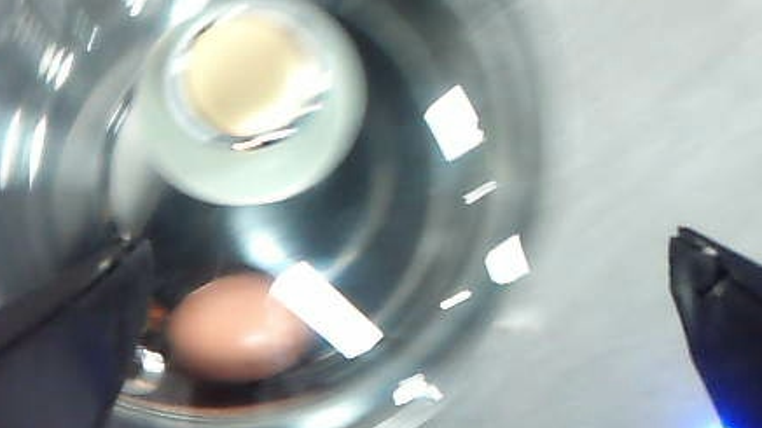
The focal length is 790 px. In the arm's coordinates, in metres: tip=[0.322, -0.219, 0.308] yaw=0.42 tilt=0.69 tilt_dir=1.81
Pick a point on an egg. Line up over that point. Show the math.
Egg: pixel (238, 327)
Where the gripper would land: (332, 326)
Offset right in the image ≈ -0.041 m
Offset up in the image ≈ -0.004 m
Image right, in the arm's axes = (cos(yaw), sin(yaw)) = (cos(0.42), sin(0.42)) = (0.913, 0.408)
Image up, in the arm's axes = (-sin(yaw), cos(yaw)) = (-0.408, 0.913)
Move = offset right × image right + offset up × image up = -0.041 × (0.913, 0.408) + (-0.004) × (-0.408, 0.913) = (-0.036, -0.020) m
Target = tip + move = (0.322, -0.219) + (-0.036, -0.020) = (0.286, -0.239) m
Length of the move = √((-0.036)² + (-0.020)²) = 0.041 m
Lined up to begin with (within 0.02 m)? 0.041 ≥ 0.02, so no
